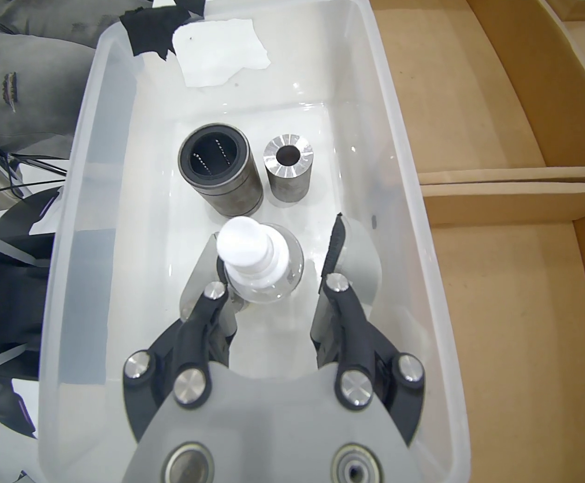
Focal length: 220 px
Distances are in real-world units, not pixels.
The segment joining the spot at pixel x=487, y=145 and the spot at pixel x=62, y=168 has a length of 0.85 metres.
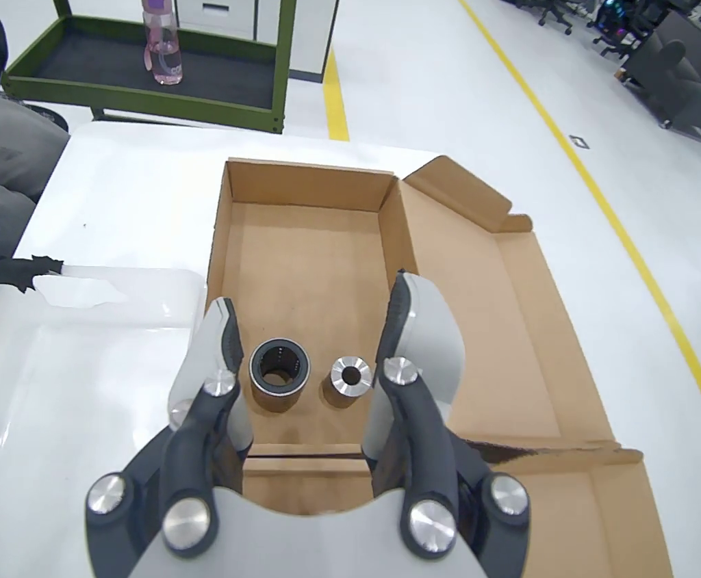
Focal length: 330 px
The segment joining the dark bearing sleeve near x=279, y=368 and the smaller silver bushing near x=348, y=379 has a length of 0.07 metres.
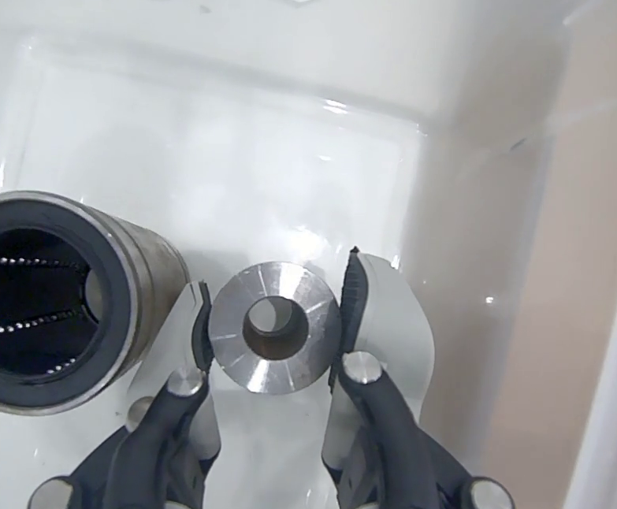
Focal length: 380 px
The segment joining the small bush near x=306, y=338 and the bearing near x=146, y=264 has a length of 0.05 metres.
